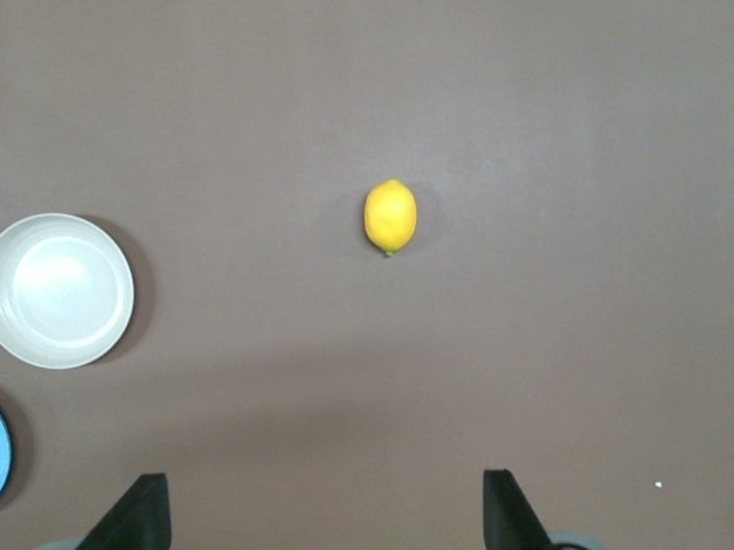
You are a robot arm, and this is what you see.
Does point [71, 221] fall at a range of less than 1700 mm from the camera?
yes
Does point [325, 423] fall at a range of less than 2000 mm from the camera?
yes
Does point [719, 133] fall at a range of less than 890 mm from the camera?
yes
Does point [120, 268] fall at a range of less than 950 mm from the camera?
yes
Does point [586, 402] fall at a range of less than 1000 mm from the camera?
yes
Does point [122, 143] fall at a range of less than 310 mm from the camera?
no
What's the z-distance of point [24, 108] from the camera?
approximately 683 mm
